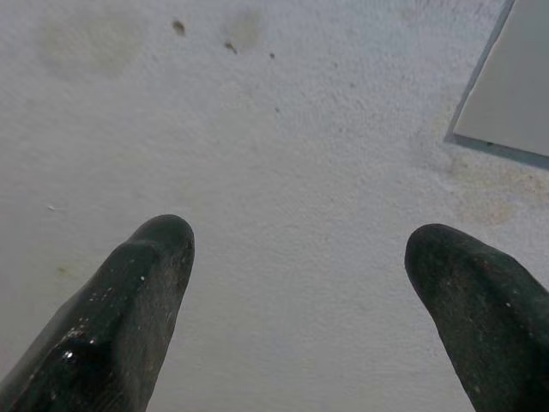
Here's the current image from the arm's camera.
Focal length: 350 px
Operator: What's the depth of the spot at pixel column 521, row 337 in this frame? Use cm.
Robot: ~6.1 cm
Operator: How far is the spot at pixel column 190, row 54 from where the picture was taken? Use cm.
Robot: ~21.3 cm
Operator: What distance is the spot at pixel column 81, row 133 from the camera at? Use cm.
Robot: ~24.0 cm
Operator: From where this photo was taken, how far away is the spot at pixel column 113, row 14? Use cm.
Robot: ~20.8 cm
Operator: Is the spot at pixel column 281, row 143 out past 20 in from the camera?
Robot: No
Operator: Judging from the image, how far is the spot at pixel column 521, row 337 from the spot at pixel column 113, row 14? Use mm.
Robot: ~245 mm
